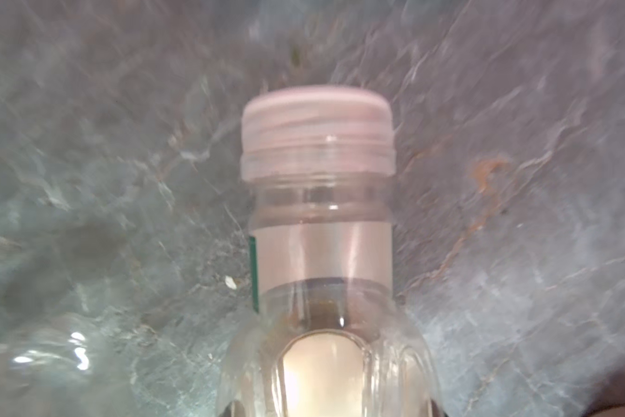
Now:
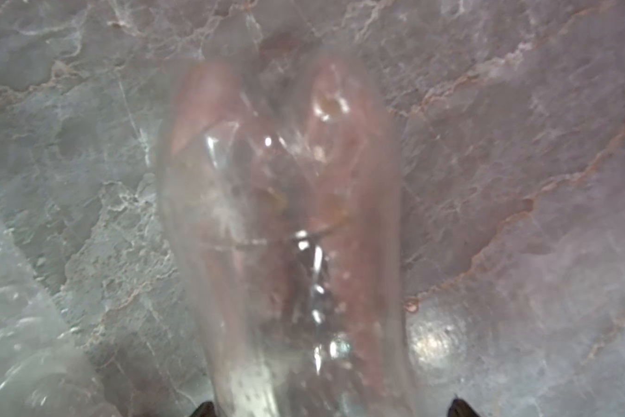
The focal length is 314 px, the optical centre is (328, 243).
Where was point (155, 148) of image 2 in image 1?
[91, 297]
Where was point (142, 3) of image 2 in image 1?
[69, 183]
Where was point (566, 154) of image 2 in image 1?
[424, 258]
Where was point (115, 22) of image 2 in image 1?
[48, 200]
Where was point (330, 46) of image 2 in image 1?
[230, 200]
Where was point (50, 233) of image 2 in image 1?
[0, 380]
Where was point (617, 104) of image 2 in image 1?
[455, 217]
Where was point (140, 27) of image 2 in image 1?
[70, 202]
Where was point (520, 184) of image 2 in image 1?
[393, 285]
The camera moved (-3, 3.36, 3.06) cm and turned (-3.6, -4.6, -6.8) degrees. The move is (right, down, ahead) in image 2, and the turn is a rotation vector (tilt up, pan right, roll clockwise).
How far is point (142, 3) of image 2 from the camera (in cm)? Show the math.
Same point in image 1: (69, 183)
Lens distortion: small, but non-square pixels can throw off triangulation
Depth by eye ≈ 10.9 cm
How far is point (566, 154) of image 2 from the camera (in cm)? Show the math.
Same point in image 1: (424, 258)
Lens distortion: small
Without the rotation = (424, 258) rotated by (3.6, 4.6, 6.8) degrees = (451, 252)
Parallax in x = 451 - 566 = -115 px
Pixels from centre = 451 - 328 = 123 px
Depth = (focal length · move right - pixels from centre · move ahead) / parallax = (314 · (-3) - 123 · 3.06) / (-115) = (-942 - 376.38) / (-115) = -1318.38 / (-115) = 11.5 cm
